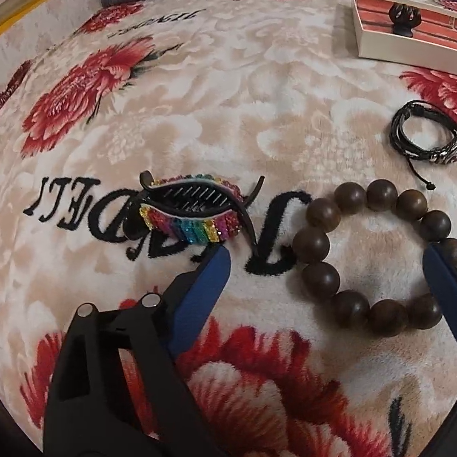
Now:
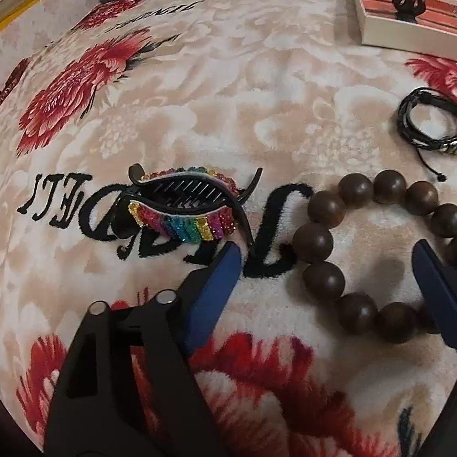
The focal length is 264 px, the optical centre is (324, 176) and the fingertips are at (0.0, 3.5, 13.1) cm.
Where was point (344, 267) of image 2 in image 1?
[339, 267]
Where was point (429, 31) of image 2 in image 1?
[423, 44]
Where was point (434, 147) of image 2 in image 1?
[425, 157]
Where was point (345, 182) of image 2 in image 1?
[341, 190]
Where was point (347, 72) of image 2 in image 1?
[344, 85]
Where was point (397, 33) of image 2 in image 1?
[392, 46]
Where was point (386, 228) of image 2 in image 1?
[378, 232]
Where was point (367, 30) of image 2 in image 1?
[363, 43]
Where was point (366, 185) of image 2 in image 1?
[360, 193]
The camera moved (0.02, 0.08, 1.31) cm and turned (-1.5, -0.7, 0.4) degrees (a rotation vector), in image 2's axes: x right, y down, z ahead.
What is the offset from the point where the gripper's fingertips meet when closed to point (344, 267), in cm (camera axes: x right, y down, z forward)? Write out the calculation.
Match in image 1: (339, 267)
Lens distortion: small
Corrected for the turn = (339, 267) rotated by (1.5, 0.7, -0.4) degrees = (343, 259)
Shift in y = 259 − 267 = -8 px, too small to triangulate
Estimated depth ≈ 12.3 cm
Right of the camera ≈ 0.9 cm
Down from the camera ≈ 4.4 cm
From the fingertips = (right, down, depth) − fingertips = (0.9, 4.4, 12.3) − (0.0, 3.5, 13.1) = (0.9, 0.9, -0.8) cm
Between the fingers? yes
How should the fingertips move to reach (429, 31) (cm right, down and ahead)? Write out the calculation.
Match in image 1: (423, 44)
Lens distortion: too large to triangulate
Estimated depth ≈ 23.7 cm
Right of the camera ≈ 11.3 cm
Down from the camera ≈ -15.7 cm
From the fingertips = (right, down, depth) − fingertips = (11.3, -15.7, 23.7) − (0.0, 3.5, 13.1) = (11.3, -19.2, 10.6) cm
Between the fingers? no
